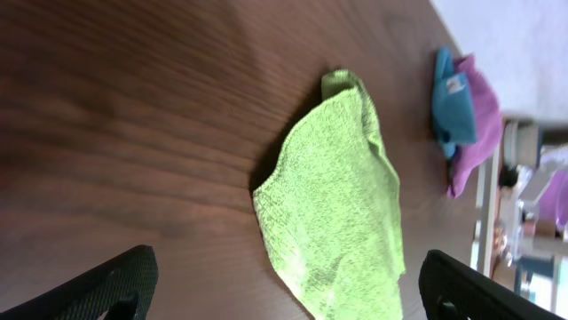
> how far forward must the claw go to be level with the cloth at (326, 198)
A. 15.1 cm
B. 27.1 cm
A. 15.1 cm
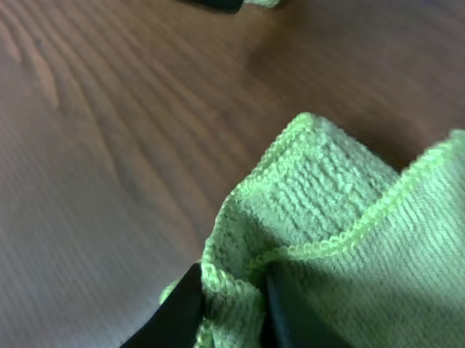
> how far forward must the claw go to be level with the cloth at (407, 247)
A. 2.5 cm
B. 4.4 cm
A. 2.5 cm
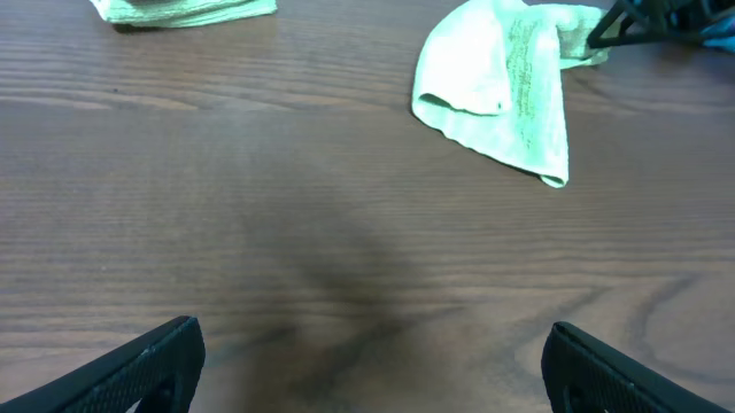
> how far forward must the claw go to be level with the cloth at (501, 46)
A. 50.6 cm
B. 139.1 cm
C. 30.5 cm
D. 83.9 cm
C. 30.5 cm
